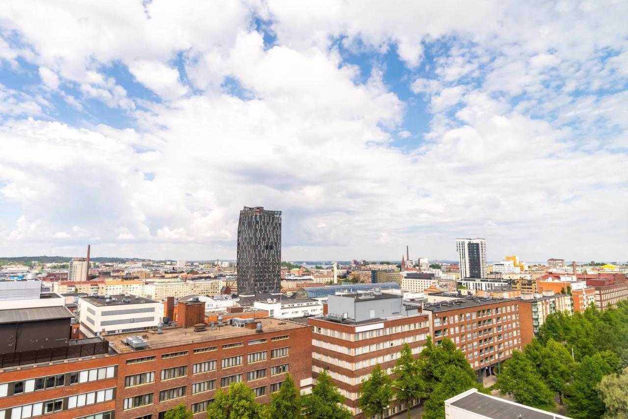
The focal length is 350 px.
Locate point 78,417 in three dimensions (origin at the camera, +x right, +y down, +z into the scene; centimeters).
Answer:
(-2879, 2541, 4297)

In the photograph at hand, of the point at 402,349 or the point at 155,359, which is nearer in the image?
the point at 155,359

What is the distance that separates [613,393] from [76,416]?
237ft

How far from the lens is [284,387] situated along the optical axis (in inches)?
1907

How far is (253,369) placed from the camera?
58656 millimetres

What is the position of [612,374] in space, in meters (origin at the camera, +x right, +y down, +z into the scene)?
(44.90, 24.79, 52.91)

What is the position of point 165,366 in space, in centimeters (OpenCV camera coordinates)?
(-2120, 2236, 5009)

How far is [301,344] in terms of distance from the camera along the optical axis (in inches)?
2608

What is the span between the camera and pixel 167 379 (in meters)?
50.1

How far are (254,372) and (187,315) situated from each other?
18329 mm

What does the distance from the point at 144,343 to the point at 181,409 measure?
11.9 meters

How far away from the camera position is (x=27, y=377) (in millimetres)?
40406

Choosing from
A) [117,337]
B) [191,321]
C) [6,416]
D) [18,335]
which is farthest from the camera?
[191,321]

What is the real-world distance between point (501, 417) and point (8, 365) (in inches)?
2347

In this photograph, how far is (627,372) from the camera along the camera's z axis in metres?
53.5

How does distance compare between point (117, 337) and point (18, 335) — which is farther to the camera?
point (117, 337)

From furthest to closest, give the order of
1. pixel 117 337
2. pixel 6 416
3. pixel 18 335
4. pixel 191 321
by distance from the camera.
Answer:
1. pixel 191 321
2. pixel 117 337
3. pixel 18 335
4. pixel 6 416

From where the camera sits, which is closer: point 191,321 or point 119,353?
point 119,353

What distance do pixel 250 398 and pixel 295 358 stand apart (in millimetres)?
23144

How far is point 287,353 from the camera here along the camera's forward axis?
6375cm

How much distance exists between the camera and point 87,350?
151 ft

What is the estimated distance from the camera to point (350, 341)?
66.7 meters

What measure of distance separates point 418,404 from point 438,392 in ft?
90.8
